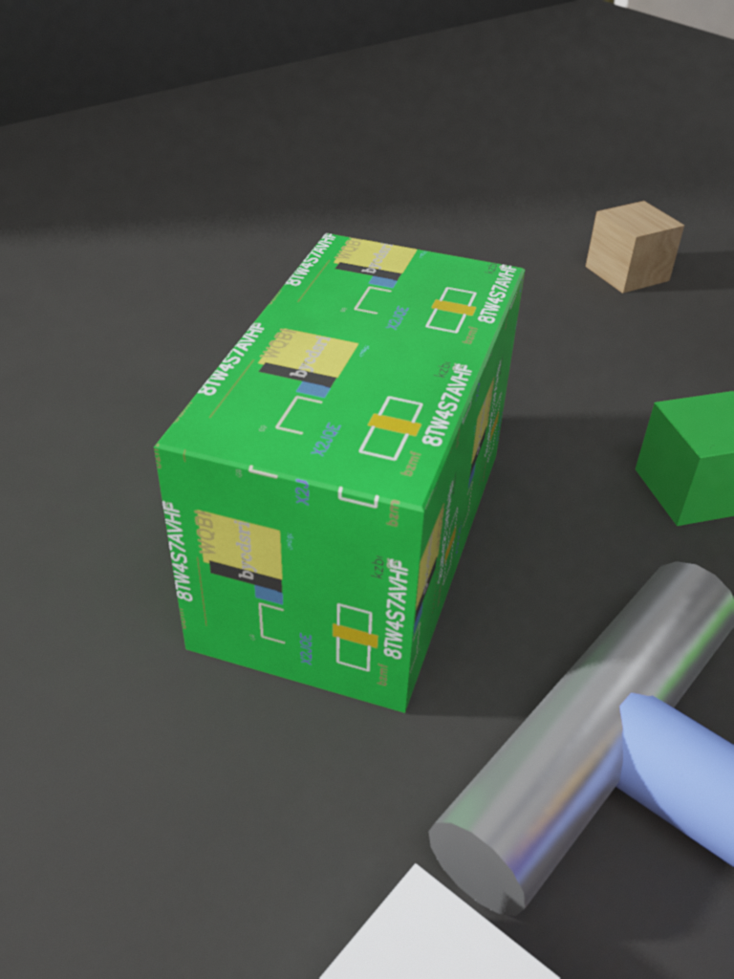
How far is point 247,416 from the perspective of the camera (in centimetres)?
23.1

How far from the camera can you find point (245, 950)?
8.27 inches

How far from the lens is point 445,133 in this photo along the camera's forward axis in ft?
1.912

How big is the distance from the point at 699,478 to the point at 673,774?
0.379 ft

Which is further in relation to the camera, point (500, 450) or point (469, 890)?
point (500, 450)

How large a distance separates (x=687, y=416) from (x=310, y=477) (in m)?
0.159

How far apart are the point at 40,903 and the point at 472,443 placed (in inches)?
6.30

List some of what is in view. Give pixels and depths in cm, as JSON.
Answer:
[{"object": "hammer", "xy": [602, 748], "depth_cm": 22.4}]

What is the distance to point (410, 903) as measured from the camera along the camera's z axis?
195mm

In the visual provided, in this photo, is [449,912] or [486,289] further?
[486,289]

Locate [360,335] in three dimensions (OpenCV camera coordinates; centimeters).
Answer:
(-0.2, -4.3, 26.1)

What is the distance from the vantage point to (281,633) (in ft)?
0.830

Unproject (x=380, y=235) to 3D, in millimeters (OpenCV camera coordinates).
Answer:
(7, -130, 476)

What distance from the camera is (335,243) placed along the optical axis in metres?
0.301

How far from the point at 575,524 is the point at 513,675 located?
0.231 feet

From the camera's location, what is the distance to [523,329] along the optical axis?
0.412m

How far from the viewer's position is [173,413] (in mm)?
359

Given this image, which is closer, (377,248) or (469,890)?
(469,890)
